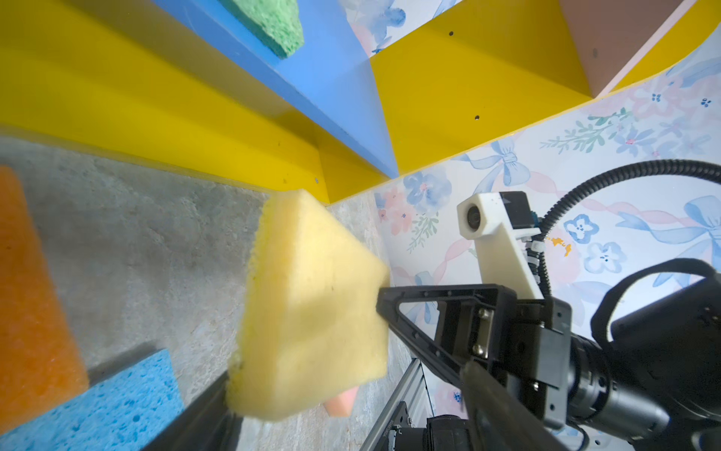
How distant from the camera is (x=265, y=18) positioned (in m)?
0.130

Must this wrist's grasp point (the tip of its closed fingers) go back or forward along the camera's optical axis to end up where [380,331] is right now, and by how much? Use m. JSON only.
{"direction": "forward", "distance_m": 0.083}

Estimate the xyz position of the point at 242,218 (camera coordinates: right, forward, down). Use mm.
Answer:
(-126, 283, -14)

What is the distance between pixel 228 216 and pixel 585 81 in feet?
1.466

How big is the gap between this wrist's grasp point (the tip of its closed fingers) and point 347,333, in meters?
0.034

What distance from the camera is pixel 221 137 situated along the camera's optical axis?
270mm

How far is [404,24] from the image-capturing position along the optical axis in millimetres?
594

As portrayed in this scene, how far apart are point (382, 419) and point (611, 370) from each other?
37.5cm

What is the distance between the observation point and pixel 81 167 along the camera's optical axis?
17.1 cm

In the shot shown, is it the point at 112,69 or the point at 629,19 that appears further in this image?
the point at 629,19

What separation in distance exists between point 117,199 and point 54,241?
4.4 cm

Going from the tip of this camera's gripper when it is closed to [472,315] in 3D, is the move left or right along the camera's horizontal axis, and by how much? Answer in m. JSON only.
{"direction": "right", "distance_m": 0.079}

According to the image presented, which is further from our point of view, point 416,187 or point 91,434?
point 416,187

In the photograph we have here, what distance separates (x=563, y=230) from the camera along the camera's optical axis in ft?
1.984

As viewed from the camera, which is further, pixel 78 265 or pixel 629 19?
pixel 629 19

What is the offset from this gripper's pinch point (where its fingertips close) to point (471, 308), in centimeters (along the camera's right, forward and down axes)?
(7.9, 7.3, -0.3)

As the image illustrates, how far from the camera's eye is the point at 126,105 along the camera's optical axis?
196 mm

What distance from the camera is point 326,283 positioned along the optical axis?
4.27 inches

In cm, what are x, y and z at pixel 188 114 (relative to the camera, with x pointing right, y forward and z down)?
(-16.0, 24.2, -10.5)

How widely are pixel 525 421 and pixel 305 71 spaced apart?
8.36 inches

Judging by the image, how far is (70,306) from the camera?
0.150 metres

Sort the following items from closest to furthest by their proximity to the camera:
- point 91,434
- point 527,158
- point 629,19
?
point 91,434 → point 629,19 → point 527,158

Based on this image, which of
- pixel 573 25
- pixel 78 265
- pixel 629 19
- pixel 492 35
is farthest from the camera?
pixel 492 35

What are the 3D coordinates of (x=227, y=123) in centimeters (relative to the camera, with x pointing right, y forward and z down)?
(-14.3, 28.3, -11.4)

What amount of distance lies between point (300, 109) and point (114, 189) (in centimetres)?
14.7

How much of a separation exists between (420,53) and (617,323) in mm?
393

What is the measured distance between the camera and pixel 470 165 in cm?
71.1
